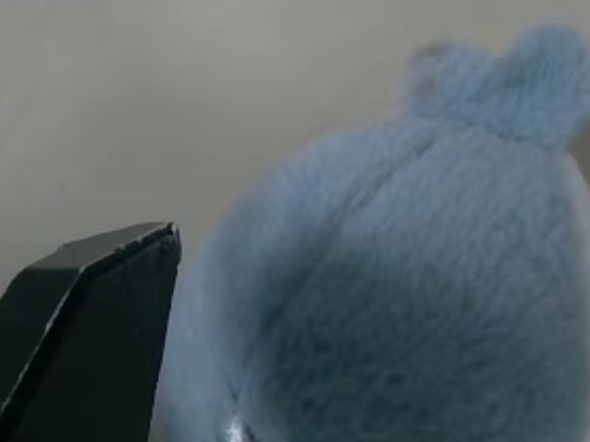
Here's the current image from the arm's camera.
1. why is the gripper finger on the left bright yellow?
It isn't, it's dark, nearly black.
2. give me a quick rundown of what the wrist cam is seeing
A fuzzy light blue plush item fills much of the right side, with a small two-lobed bit on top. A dark, angular gripper finger comes in from the lower left. Behind them is a plain greyish surface.
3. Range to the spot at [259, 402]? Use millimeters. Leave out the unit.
102
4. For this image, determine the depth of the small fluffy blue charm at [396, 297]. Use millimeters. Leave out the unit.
99
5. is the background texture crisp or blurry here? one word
Blurry
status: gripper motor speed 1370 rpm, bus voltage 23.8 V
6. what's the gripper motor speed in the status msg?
The gripper motor speed is 1370 rpm.
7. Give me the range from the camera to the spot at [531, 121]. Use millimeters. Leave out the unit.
121
